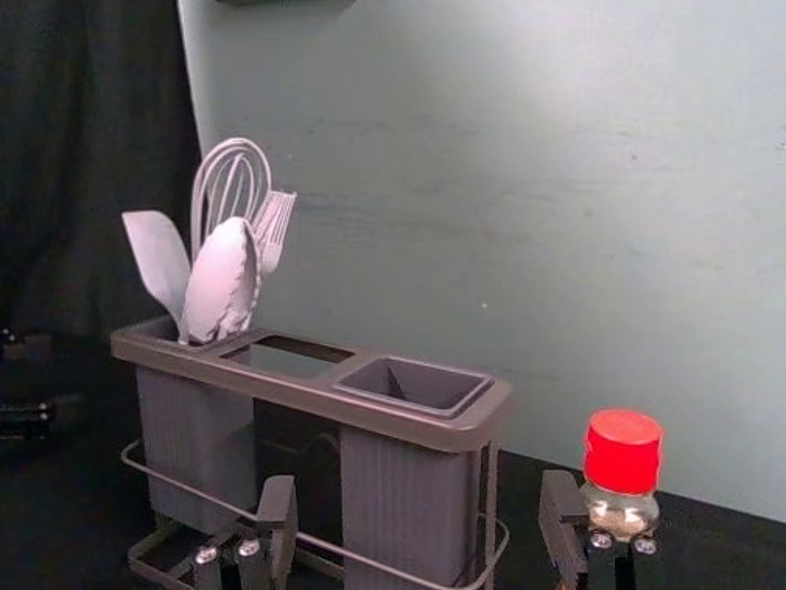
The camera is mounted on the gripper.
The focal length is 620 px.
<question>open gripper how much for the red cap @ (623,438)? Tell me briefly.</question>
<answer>The red cap @ (623,438): about 2.8 cm.</answer>
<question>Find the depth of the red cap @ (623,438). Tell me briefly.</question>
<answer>That's 24.9 cm.</answer>
